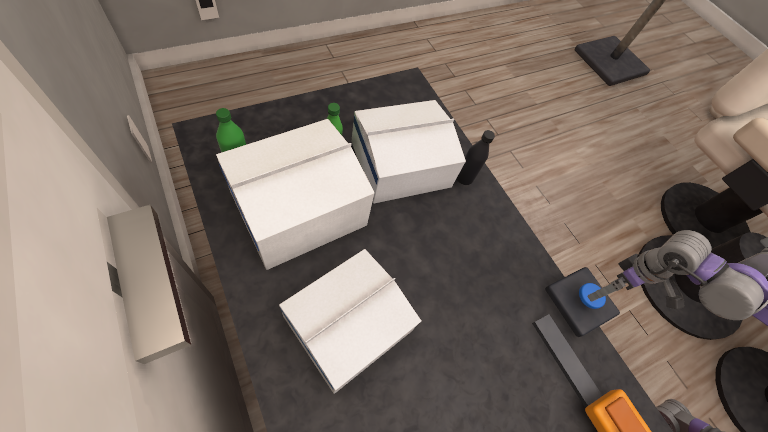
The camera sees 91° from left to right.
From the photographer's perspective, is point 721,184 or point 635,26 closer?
point 721,184

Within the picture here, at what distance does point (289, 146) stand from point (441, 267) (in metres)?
0.517

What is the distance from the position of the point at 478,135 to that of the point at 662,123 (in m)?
1.471

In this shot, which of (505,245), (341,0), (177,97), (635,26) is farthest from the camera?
(635,26)

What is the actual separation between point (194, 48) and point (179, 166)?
0.832m

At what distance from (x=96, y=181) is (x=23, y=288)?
425 millimetres

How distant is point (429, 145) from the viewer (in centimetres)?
106.3

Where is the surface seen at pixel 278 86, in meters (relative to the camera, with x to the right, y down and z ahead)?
(-0.670, -0.823, 2.420)

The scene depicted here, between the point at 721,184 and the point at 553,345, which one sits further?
the point at 721,184

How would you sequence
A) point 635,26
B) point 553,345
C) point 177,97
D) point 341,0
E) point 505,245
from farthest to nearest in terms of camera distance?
1. point 635,26
2. point 341,0
3. point 177,97
4. point 505,245
5. point 553,345

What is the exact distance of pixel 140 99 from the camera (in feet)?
6.789

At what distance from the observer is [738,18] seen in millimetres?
3405

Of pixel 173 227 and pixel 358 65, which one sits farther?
pixel 358 65

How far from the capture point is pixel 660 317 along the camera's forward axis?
202.4 cm

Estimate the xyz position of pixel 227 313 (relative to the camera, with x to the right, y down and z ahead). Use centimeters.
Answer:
(-70.6, 44.0, 171.9)

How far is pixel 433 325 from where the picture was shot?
97.6cm

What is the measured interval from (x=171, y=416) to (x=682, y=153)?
3262 mm

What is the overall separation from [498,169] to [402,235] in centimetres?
146.6

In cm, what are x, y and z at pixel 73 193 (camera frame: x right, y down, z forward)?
(-52.7, -3.8, 64.7)

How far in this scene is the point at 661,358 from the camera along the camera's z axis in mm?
1915

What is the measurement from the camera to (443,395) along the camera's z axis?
899 mm

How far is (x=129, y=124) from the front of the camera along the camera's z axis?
155.8 centimetres

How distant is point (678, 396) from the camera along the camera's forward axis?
6.018 feet
